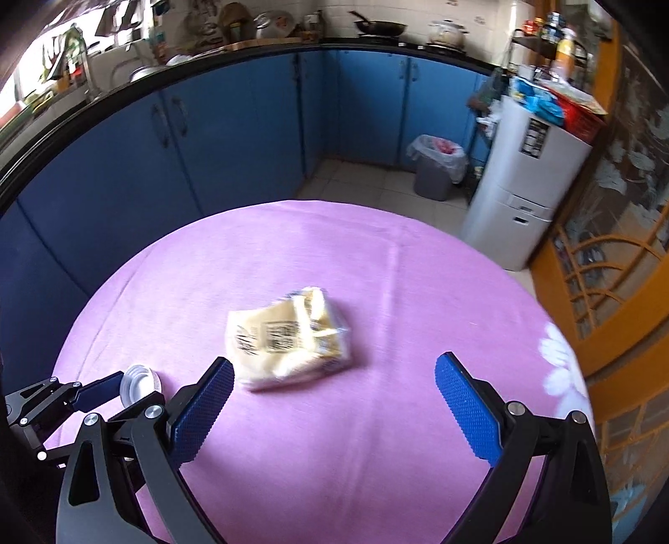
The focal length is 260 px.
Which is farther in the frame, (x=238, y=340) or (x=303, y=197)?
(x=303, y=197)

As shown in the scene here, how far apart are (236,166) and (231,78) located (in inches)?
11.73

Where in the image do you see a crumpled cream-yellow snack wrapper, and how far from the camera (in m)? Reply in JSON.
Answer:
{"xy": [289, 339], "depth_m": 0.167}

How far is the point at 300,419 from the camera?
14.3 cm

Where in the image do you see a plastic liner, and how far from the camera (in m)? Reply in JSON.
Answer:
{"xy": [455, 163], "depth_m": 1.074}

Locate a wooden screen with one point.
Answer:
(619, 268)

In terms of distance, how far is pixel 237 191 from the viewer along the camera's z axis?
2.565 ft

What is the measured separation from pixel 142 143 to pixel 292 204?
419 mm

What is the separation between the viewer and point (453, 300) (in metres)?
0.192

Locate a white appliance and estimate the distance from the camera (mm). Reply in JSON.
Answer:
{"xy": [523, 188], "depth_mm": 693}

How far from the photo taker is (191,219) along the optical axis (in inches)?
23.85

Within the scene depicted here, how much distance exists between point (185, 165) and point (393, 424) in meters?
0.674

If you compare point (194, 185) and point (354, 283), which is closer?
point (354, 283)

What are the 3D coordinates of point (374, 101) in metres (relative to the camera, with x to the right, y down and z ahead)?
(0.221, -0.979, 1.126)

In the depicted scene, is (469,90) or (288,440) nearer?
(288,440)

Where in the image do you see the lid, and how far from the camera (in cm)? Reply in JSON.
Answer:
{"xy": [138, 385], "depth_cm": 14.7}

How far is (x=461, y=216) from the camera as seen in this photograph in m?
1.193

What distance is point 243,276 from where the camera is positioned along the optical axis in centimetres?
21.2

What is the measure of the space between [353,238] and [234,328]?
0.132 meters

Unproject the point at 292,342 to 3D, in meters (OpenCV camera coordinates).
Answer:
(-0.027, 0.038, 0.166)

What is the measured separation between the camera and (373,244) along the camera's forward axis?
22.9cm

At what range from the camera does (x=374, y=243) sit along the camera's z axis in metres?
0.230
